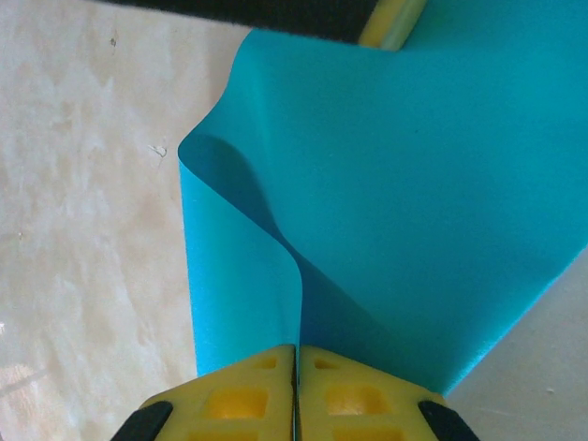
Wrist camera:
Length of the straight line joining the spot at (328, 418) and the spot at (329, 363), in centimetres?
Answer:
2.1 centimeters.
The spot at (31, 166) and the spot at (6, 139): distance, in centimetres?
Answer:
3.4 centimeters.
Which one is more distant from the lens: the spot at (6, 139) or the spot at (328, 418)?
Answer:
The spot at (6, 139).
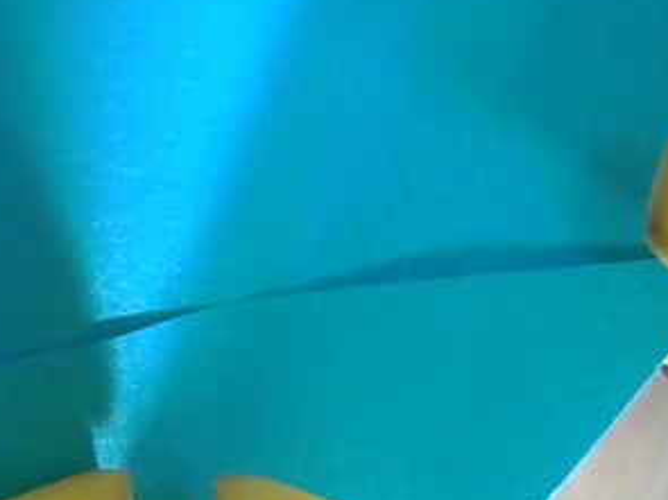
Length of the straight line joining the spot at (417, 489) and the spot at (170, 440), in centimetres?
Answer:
3.7 centimeters.
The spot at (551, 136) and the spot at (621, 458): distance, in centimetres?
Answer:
6.3 centimeters.
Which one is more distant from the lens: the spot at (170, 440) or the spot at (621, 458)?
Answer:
The spot at (621, 458).
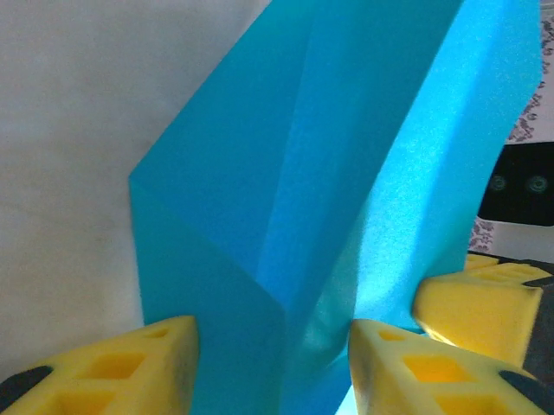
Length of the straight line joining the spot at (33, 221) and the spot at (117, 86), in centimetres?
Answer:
3.4 centimeters.
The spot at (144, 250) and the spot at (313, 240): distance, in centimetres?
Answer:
4.2 centimeters.
